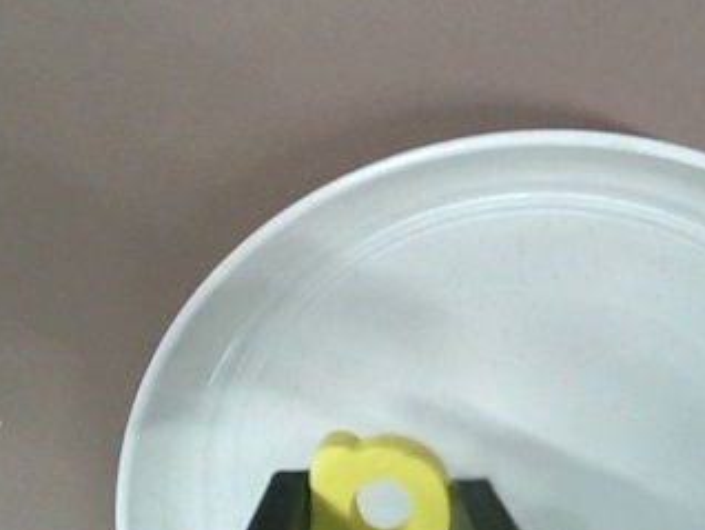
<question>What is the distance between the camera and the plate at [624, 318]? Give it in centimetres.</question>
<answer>Around 19.4 cm.</answer>
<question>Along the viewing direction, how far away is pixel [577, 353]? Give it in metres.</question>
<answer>0.199 m, roughly.</answer>
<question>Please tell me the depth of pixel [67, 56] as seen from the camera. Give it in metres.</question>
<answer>It's 0.209 m away.</answer>
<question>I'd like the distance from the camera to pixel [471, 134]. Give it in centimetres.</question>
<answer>Around 19.4 cm.</answer>
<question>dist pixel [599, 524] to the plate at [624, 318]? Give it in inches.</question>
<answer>Roughly 2.1 in.</answer>
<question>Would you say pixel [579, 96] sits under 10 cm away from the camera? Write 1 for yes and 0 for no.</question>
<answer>0</answer>
